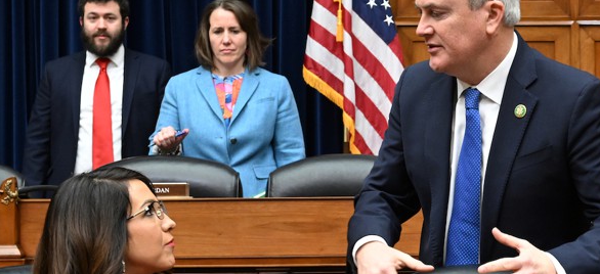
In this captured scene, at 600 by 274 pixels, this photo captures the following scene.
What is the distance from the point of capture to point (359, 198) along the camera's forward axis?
2.61 metres

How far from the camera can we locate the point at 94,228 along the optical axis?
2.48 metres

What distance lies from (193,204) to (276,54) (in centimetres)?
295

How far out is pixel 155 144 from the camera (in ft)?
15.9

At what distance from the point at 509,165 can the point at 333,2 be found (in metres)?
4.03

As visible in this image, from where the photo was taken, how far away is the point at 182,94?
5314mm

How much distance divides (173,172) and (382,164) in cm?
173

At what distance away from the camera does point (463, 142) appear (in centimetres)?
249

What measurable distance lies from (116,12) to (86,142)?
0.66 meters

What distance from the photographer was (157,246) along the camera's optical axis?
254 cm

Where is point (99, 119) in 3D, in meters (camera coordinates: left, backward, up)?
(0.97, -5.67, 0.09)

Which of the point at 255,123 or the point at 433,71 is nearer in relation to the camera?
the point at 433,71

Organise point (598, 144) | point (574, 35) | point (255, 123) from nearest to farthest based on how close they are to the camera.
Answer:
1. point (598, 144)
2. point (255, 123)
3. point (574, 35)

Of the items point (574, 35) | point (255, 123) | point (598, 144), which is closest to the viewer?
point (598, 144)

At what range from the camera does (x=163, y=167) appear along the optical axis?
13.9ft

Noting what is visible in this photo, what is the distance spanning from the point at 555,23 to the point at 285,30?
1.54 metres

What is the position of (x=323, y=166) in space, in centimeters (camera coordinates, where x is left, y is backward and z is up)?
(-9, -437, -11)

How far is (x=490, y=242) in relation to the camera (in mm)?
2454

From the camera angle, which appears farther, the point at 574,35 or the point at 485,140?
the point at 574,35

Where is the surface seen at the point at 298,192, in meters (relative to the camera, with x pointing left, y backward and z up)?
(0.01, -4.30, -0.21)

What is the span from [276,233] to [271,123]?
148 cm

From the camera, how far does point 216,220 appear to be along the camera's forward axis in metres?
3.82

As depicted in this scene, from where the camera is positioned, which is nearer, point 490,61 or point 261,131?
point 490,61
